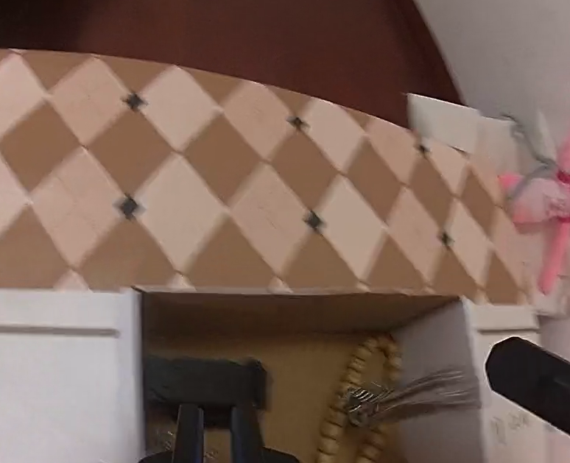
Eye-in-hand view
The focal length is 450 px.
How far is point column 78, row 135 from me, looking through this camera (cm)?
26.4 cm
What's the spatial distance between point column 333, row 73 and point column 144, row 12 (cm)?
49.5 cm
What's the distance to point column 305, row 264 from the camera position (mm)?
287 mm
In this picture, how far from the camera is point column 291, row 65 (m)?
1.081 m
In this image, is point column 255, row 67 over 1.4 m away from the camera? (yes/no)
no
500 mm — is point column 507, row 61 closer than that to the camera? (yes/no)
no
